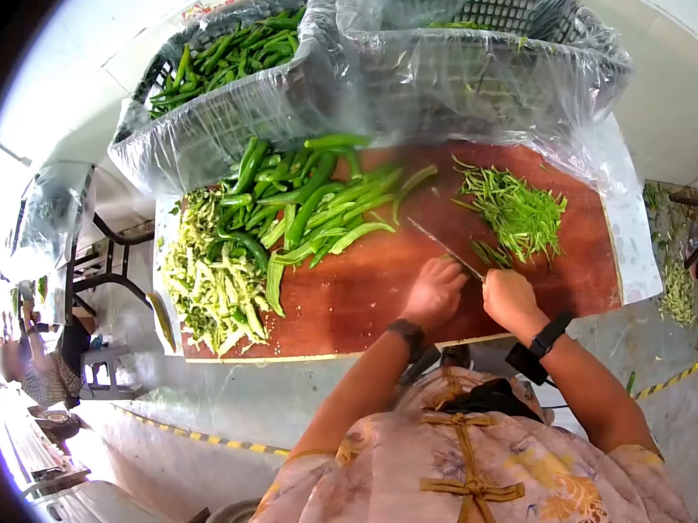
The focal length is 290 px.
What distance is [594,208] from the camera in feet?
1.49

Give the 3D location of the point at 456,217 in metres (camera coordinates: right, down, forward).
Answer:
(0.195, -0.084, 0.506)

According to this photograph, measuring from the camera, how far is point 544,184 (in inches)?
19.05

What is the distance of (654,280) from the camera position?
394mm

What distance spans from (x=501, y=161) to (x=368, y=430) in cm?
53.7

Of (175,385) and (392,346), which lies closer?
(392,346)

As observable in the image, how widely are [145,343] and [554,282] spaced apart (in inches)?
70.04

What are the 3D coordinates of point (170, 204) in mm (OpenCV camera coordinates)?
(-474, -148, 643)

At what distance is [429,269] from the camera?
1.537ft

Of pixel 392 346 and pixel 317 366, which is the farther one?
pixel 317 366

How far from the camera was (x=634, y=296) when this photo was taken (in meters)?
0.41

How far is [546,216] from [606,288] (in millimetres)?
208

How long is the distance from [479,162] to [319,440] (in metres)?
0.55

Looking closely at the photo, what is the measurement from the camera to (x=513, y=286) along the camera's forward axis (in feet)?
1.17

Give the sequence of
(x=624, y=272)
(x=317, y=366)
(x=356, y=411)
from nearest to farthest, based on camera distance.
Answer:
1. (x=356, y=411)
2. (x=624, y=272)
3. (x=317, y=366)

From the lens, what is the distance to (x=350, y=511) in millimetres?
154

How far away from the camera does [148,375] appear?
1.30 m

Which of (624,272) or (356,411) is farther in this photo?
(624,272)

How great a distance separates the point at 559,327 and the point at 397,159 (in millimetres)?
416

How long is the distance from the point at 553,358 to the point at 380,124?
1.550 ft

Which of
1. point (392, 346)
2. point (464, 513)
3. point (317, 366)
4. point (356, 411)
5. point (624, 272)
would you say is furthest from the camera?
point (317, 366)

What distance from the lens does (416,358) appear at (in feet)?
1.40

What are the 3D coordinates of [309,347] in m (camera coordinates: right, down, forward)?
(-0.076, 0.156, 0.522)
